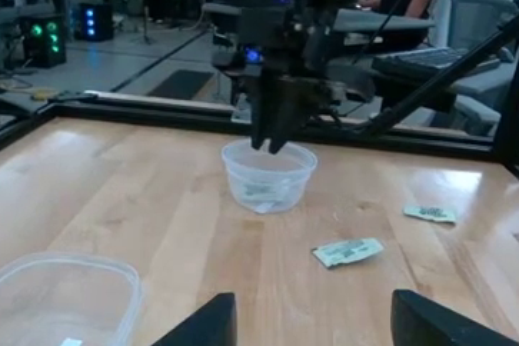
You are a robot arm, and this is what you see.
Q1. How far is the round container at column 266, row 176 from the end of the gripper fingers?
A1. 0.389 meters.

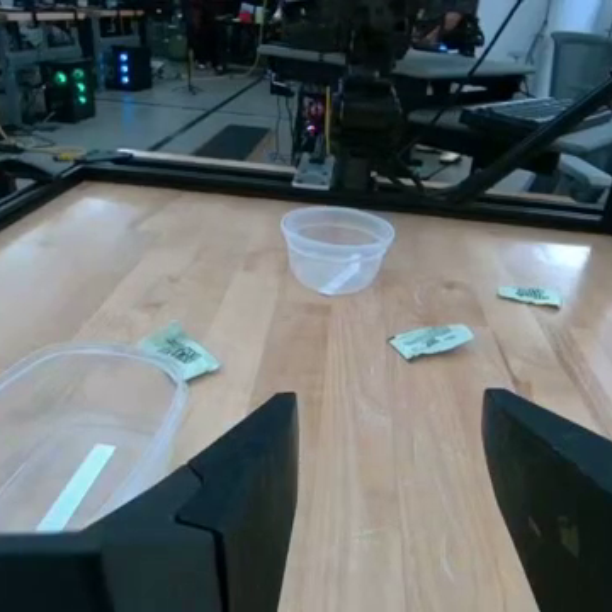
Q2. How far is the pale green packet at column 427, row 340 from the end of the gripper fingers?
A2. 0.348 meters.

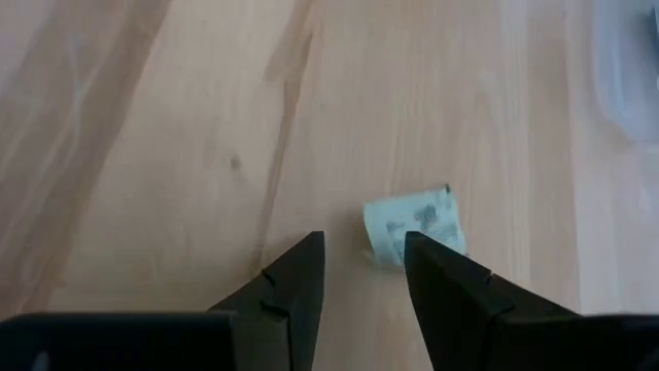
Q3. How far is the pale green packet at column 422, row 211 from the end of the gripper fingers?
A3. 0.032 meters.

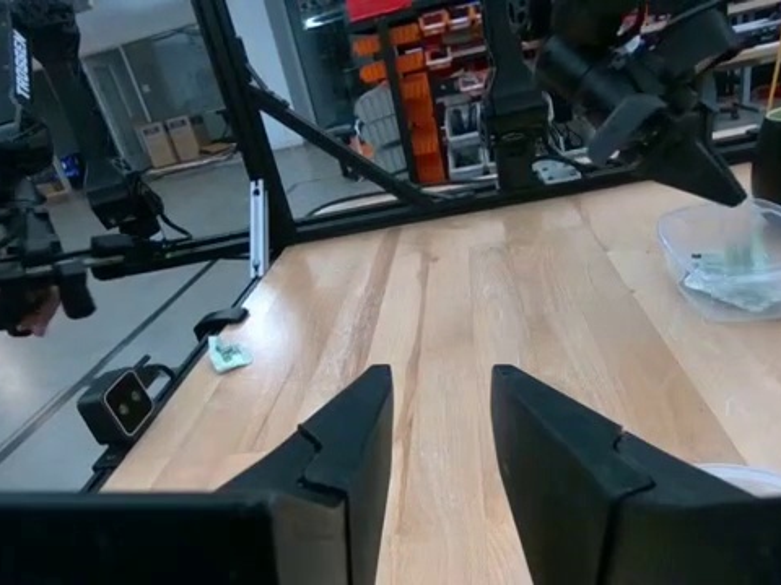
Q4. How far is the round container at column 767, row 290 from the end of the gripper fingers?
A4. 0.375 meters.

